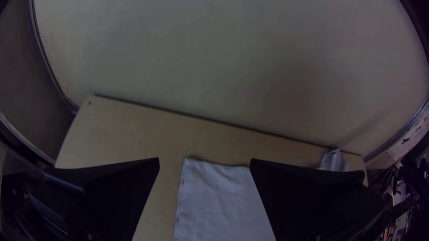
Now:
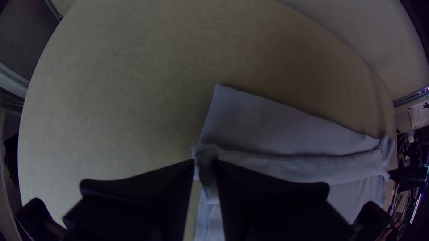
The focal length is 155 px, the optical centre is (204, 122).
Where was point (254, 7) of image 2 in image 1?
[218, 144]
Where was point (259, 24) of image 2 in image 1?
[217, 164]
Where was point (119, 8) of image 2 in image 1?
[121, 141]
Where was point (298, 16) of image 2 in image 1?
[256, 138]
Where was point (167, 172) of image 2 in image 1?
on the gripper
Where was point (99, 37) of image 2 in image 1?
hidden
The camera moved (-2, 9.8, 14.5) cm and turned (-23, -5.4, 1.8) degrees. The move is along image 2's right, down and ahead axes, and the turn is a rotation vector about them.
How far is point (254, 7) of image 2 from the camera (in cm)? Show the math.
In image 1: (218, 144)
Lens distortion: too large to triangulate
Depth by eye ≈ 18.9 cm
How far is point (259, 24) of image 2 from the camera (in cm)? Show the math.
In image 1: (217, 164)
Lens distortion: too large to triangulate
Depth by eye ≈ 18.1 cm
